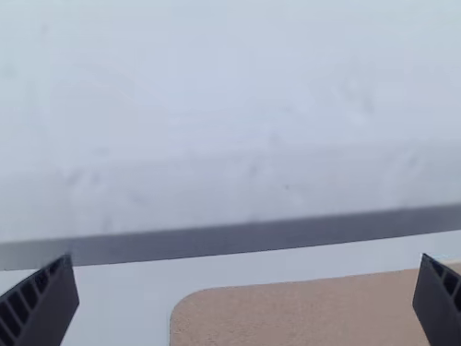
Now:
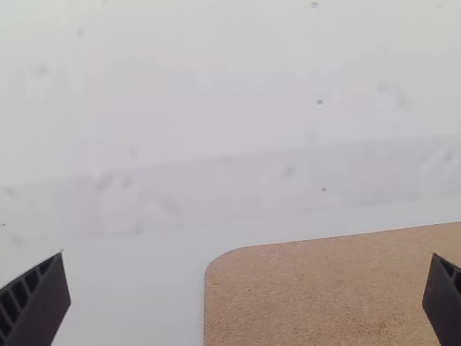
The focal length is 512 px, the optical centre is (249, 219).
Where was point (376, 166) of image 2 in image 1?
[342, 170]
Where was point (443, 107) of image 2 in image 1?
[413, 118]
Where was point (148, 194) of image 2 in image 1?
[118, 191]
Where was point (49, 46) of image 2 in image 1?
[19, 54]
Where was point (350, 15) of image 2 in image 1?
[326, 28]
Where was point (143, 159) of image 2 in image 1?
[113, 160]
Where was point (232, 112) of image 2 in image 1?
[201, 119]
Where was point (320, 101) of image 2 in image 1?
[289, 111]
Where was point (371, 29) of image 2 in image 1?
[346, 42]
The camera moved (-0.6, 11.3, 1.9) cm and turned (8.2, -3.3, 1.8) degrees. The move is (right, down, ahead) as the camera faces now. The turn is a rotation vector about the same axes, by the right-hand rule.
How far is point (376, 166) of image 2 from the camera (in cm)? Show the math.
Match in image 1: (342, 170)
Lens distortion: small
Corrected for the turn = (342, 170) rotated by (-8.2, 3.3, -1.8) degrees = (372, 240)
Disparity in y = 240 - 166 = 74 px
Pixels from centre = 240 - 219 = 21 px
Depth = (focal length × move down - pixels from centre × move ahead) / disparity = (512 × 11.3 - 21 × 1.9) / 74 = (5785.6 - 39.9) / 74 = 5745.7 / 74 = 77.6 cm
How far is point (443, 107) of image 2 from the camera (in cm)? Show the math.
Match in image 1: (413, 118)
Lens distortion: too large to triangulate
Estimated depth ≈ 71.0 cm
